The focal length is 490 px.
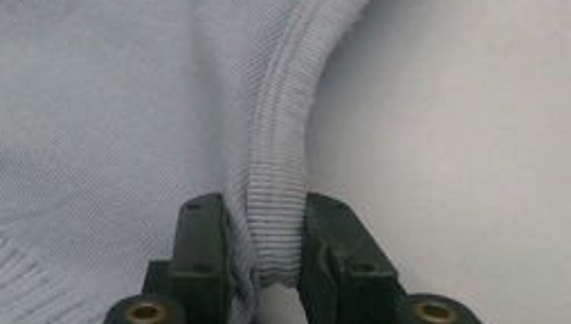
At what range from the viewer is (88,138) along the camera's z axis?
0.492ft

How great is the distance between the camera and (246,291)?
0.311ft

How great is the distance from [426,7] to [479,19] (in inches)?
0.75

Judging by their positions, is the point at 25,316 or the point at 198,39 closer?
the point at 25,316

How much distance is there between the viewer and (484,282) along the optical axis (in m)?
0.133

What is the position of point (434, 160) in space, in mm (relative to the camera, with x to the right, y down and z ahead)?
(44, 0, 154)

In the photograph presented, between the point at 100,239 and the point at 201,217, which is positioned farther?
the point at 100,239

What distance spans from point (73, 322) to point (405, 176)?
0.331ft

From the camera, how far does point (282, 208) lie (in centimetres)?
10.3

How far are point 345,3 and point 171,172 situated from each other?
0.218ft

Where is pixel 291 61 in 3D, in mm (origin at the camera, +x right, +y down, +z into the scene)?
(1, -25, 125)

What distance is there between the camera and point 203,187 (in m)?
0.131

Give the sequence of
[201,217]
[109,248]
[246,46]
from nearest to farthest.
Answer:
[201,217] < [109,248] < [246,46]

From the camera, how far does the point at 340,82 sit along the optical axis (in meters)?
0.171

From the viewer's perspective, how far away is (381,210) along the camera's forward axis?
14.4cm

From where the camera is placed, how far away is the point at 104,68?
0.549ft

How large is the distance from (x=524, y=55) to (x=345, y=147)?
7.3 cm

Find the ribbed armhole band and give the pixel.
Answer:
(284,145)
